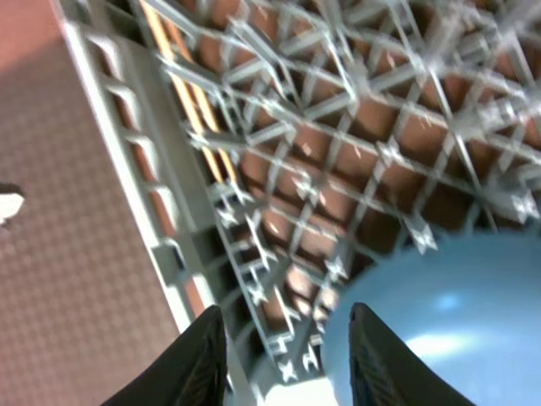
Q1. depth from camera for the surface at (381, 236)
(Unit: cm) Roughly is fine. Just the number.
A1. 29

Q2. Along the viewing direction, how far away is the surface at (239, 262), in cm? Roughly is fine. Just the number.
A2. 32

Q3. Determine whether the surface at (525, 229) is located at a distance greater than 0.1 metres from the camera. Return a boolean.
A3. True

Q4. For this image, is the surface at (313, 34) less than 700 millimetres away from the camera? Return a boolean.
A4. True

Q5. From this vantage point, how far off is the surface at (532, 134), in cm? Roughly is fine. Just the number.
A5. 25

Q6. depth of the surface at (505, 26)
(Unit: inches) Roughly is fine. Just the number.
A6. 10

